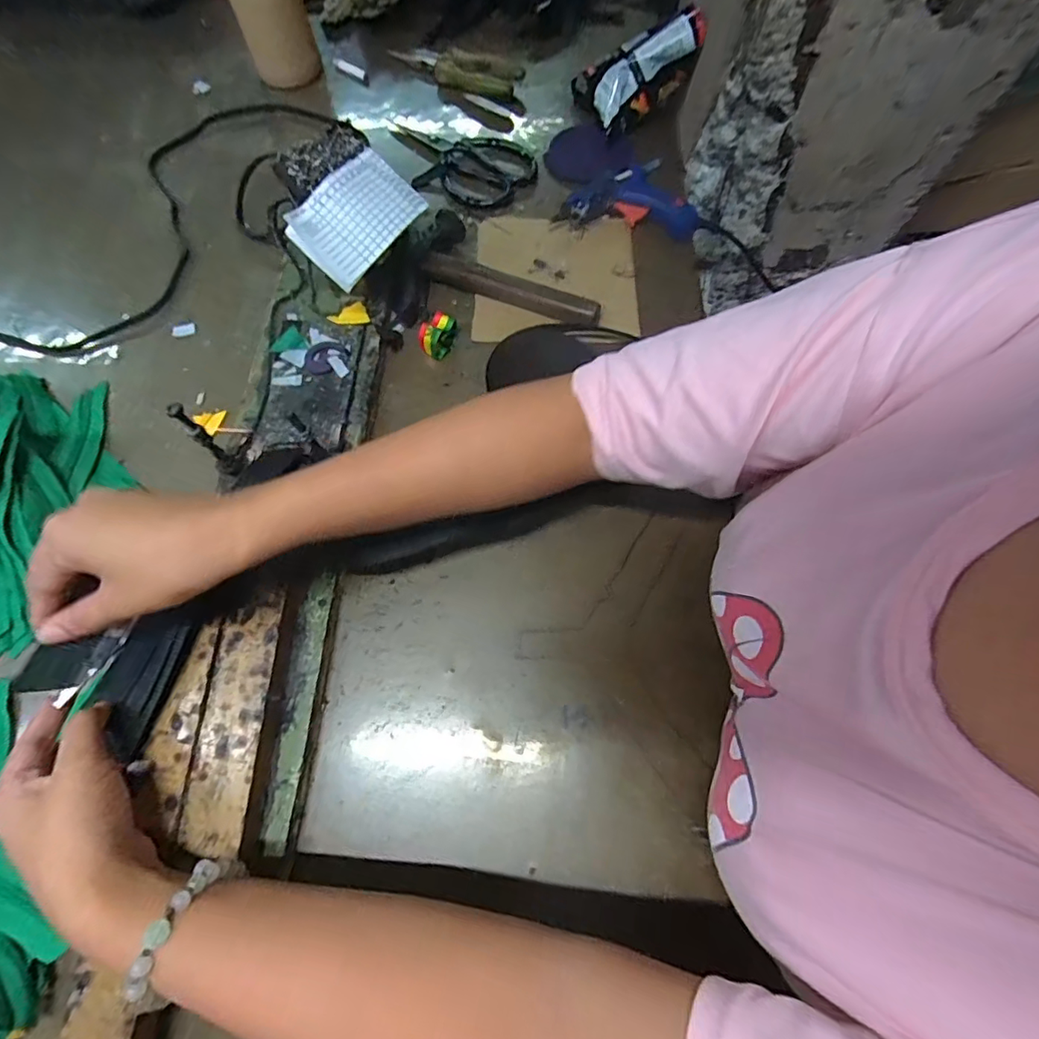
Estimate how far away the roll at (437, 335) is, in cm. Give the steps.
Edge pixels: (437, 311), (437, 360)
Physical size across the line of sight ~ 4.4 cm
Apparent size = 360 - 311 = 49 px
Focal length ~ 520 px
Depth = focal length * physical size / apparent size = 520 * 4.4 / 49 = 46.7 cm
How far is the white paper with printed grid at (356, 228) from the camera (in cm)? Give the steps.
Edge pixels: (397, 173), (311, 263)
Physical size across the line of sight ~ 9.7 cm
Apparent size = sqrt((397 - 311)**2 + (263 - 173)**2) = 124 px
Depth = focal length * physical size / apparent size = 520 * 9.7 / 124 = 40.7 cm
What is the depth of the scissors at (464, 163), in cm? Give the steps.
Edge pixels: (394, 136), (534, 155)
Physical size across the line of sight ~ 15.2 cm
Apparent size = sqrt((534 - 394)**2 + (155 - 136)**2) = 141 px
Depth = focal length * physical size / apparent size = 520 * 15.2 / 141 = 56.1 cm
